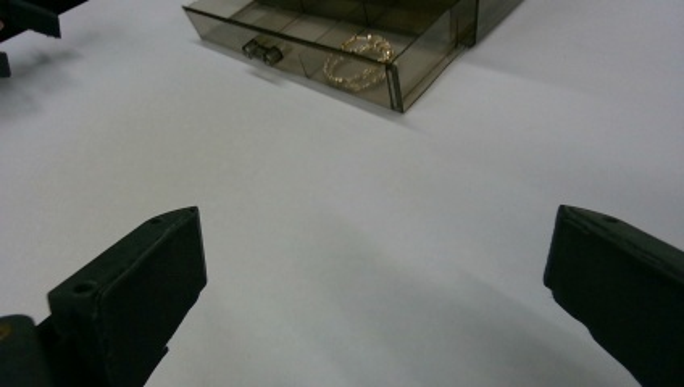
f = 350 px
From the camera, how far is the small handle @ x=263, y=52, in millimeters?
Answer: 238
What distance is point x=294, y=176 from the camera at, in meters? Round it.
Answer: 0.18
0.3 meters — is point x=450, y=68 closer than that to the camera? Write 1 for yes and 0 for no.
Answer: 1
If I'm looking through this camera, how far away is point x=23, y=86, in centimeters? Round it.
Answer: 34
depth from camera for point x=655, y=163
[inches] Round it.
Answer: 6
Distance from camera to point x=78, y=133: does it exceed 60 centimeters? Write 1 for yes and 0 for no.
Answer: 0
